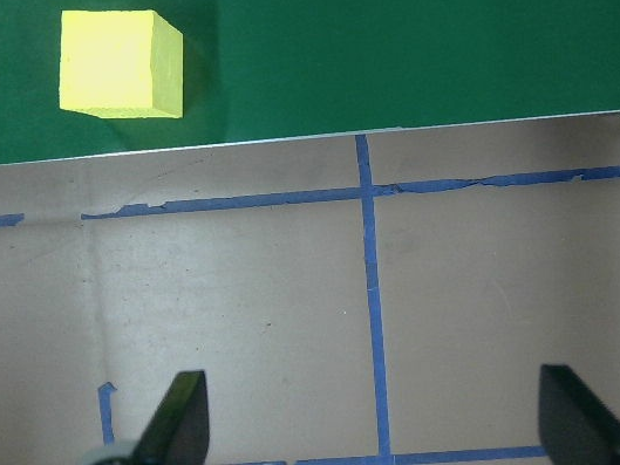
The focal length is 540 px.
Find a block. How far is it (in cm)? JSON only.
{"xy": [122, 55], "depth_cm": 34.6}
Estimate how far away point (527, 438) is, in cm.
48.7
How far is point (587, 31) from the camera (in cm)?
38.6
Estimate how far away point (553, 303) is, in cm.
47.8
